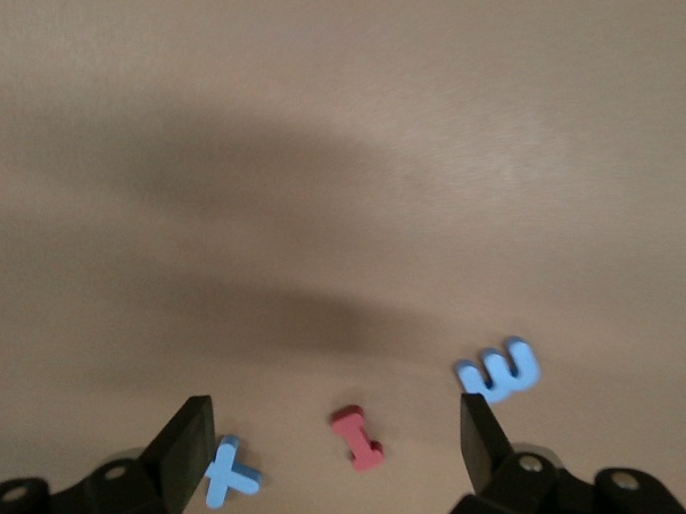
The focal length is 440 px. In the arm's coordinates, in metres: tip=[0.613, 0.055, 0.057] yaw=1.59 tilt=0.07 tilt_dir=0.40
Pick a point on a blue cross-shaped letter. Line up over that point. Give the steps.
Blue cross-shaped letter: pixel (230, 472)
Where the gripper would land: (341, 337)
Offset right in the image ~ -0.059 m
Offset up in the image ~ -0.070 m
Image right, in the arm's axes = (cos(yaw), sin(yaw)) = (cos(1.59), sin(1.59)) = (-0.019, 1.000)
Image up, in the arm's axes = (-sin(yaw), cos(yaw)) = (-1.000, -0.019)
Move = offset right * image right + offset up * image up = -0.059 * (-0.019, 1.000) + (-0.070) * (-1.000, -0.019) = (0.071, -0.058) m
New position = tip + move = (0.613, 0.055) + (0.071, -0.058) = (0.684, -0.003) m
Distance to move = sqrt(0.071**2 + (-0.058)**2) = 0.092 m
Lined up before the move (within 0.02 m)? 0.092 >= 0.02, so no
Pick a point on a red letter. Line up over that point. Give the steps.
Red letter: pixel (358, 436)
Where the gripper would land: (341, 337)
Offset right in the image ~ 0.008 m
Offset up in the image ~ -0.052 m
Image right, in the arm's axes = (cos(yaw), sin(yaw)) = (cos(1.59), sin(1.59)) = (-0.019, 1.000)
Image up, in the arm's axes = (-sin(yaw), cos(yaw)) = (-1.000, -0.019)
Move = offset right * image right + offset up * image up = 0.008 * (-0.019, 1.000) + (-0.052) * (-1.000, -0.019) = (0.052, 0.009) m
New position = tip + move = (0.613, 0.055) + (0.052, 0.009) = (0.665, 0.064) m
Distance to move = sqrt(0.052**2 + 0.009**2) = 0.053 m
Lined up before the move (within 0.02 m)? 0.053 >= 0.02, so no
